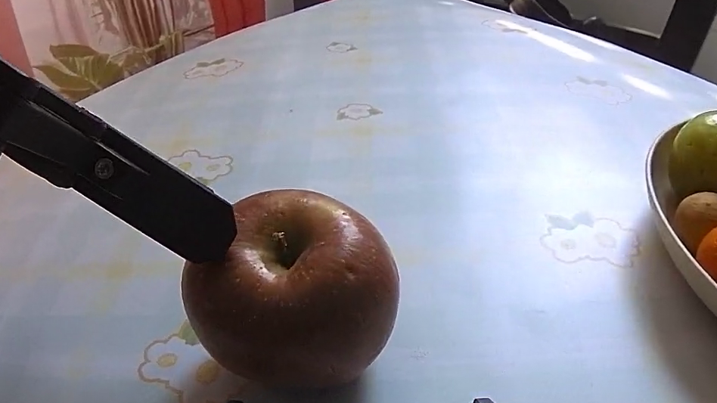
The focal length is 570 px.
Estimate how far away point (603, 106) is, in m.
0.324
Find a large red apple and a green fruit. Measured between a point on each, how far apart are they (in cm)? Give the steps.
Large red apple: pixel (298, 307), depth ≈ 14.9 cm
Green fruit: pixel (714, 153), depth ≈ 20.8 cm
Offset across the image ≈ 18.3 cm
Depth offset = 20.8 - 14.9 = 5.9 cm
Total distance = sqrt(offset across the image^2 + depth offset^2) = sqrt(18.3^2 + 5.9^2) = 19.2 cm
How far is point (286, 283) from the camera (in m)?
0.151
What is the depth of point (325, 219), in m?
0.162
